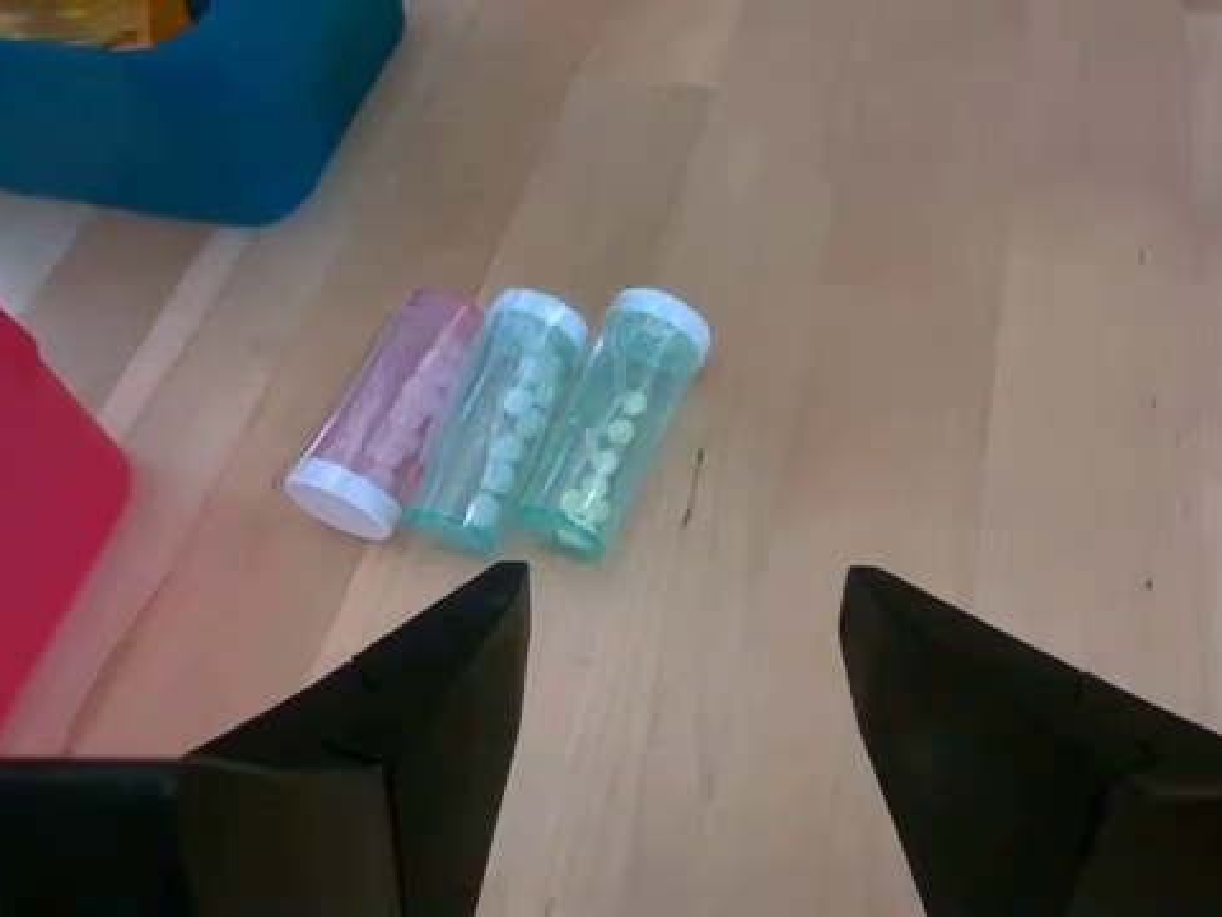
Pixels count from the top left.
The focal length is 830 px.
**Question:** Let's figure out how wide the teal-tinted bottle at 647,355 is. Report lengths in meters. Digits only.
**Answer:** 0.024

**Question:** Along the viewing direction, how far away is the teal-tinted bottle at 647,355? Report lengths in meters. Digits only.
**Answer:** 0.200

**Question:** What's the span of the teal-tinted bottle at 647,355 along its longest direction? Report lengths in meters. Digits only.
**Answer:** 0.067

